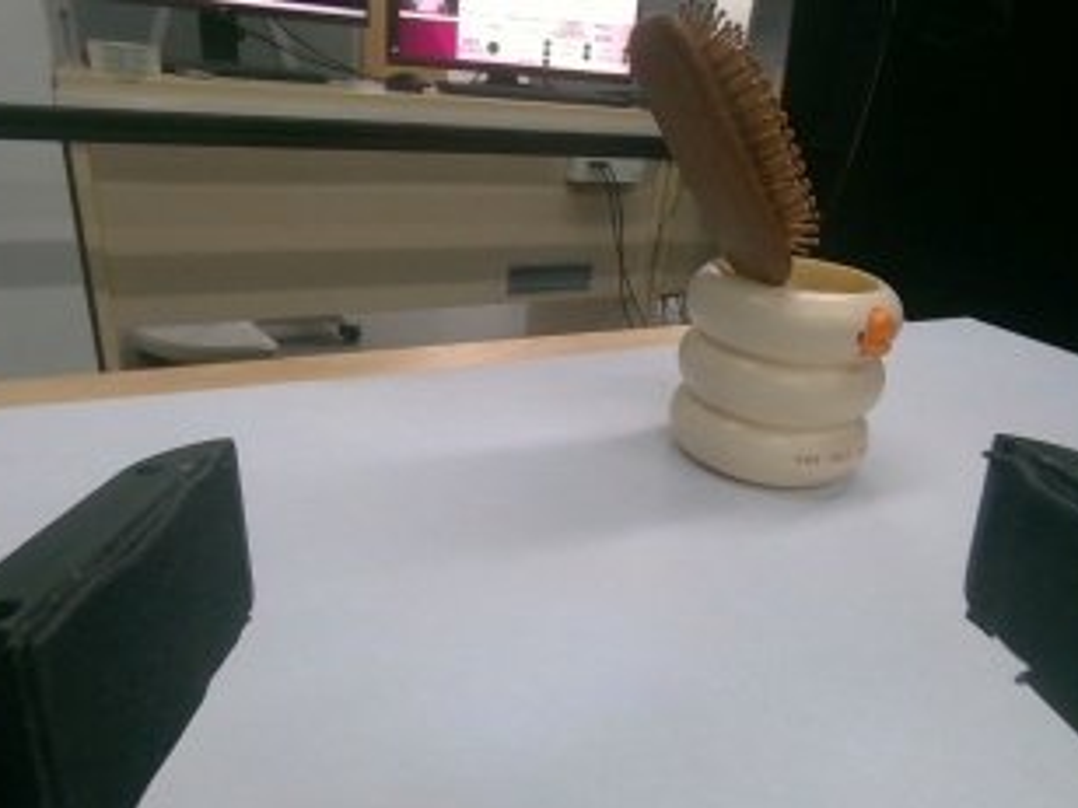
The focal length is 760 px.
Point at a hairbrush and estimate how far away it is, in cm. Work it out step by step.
Location: (698, 71)
Opposite edges: (680, 166), (785, 117)
Apparent size = sqrt((785 - 680)^2 + (166 - 117)^2) = 116 px
Actual size ≈ 4.6 cm
Distance from the camera = focal length * actual size / apparent size = 760 * 4.6 / 116 = 30.1 cm
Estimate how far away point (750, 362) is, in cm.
35.7
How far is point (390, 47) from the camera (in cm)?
168.8
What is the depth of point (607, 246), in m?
1.744
